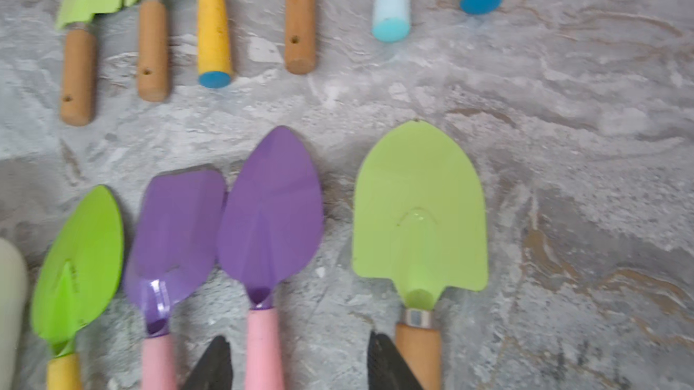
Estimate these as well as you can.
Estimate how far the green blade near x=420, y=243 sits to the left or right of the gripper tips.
right: 2.5in
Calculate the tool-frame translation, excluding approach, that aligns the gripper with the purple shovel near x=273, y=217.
left: 0.8in, then down: 1.5in
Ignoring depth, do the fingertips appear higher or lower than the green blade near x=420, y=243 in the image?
lower
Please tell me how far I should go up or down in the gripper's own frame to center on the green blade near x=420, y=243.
down: 1.6in
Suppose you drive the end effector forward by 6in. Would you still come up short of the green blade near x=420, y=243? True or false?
false
